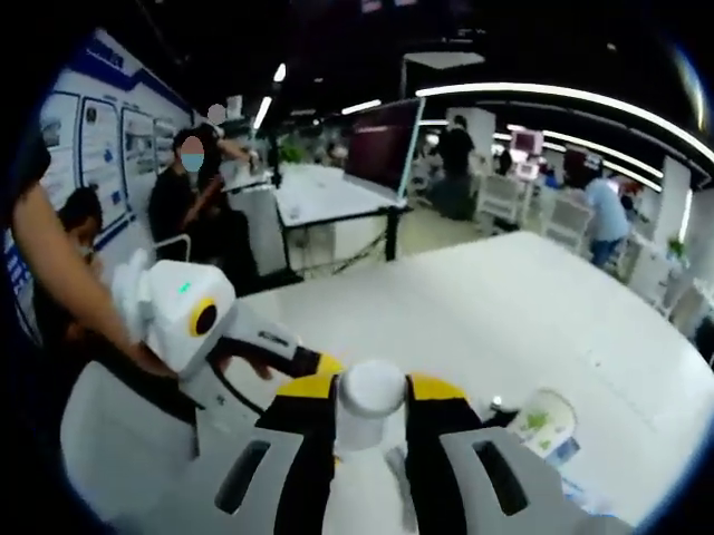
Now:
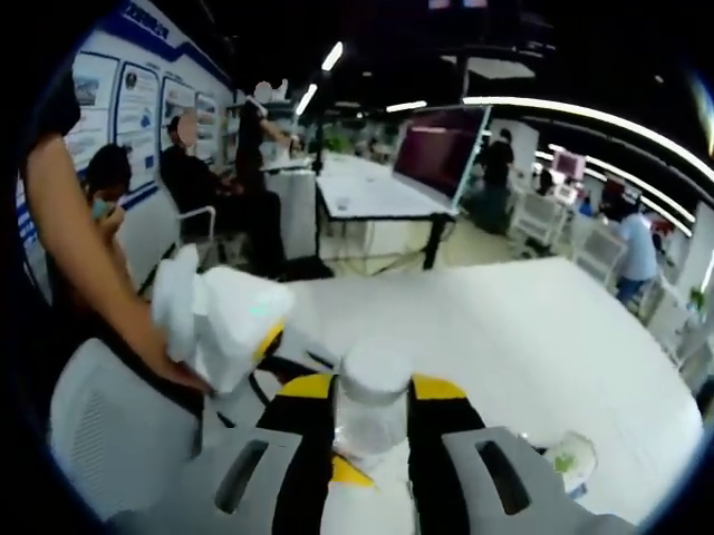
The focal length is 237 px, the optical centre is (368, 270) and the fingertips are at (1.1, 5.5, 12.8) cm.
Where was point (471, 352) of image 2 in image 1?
[435, 330]
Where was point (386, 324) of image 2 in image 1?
[350, 316]
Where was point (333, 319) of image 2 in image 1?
[300, 319]
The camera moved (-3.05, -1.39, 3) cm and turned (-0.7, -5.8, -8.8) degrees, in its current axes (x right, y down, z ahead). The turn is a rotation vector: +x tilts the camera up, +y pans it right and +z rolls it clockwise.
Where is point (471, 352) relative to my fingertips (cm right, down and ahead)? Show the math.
Match in image 1: (435, 330)
Lens distortion: too large to triangulate
Depth by eye ≈ 32.6 cm
Right of the camera ≈ 15.9 cm
Down from the camera ≈ 12.7 cm
From the fingertips = (right, down, depth) − fingertips = (15.9, 12.7, 32.6) − (1.1, 5.5, 12.8) = (14.8, 7.2, 19.8) cm
Would closing now pinch that exact spot? no
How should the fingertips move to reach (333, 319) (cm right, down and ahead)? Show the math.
Match in image 1: (300, 319)
Lens distortion: too large to triangulate
Depth by eye ≈ 36.3 cm
Right of the camera ≈ -5.6 cm
Down from the camera ≈ 7.6 cm
From the fingertips = (right, down, depth) − fingertips = (-5.6, 7.6, 36.3) − (1.1, 5.5, 12.8) = (-6.7, 2.1, 23.5) cm
Would closing now pinch that exact spot? no
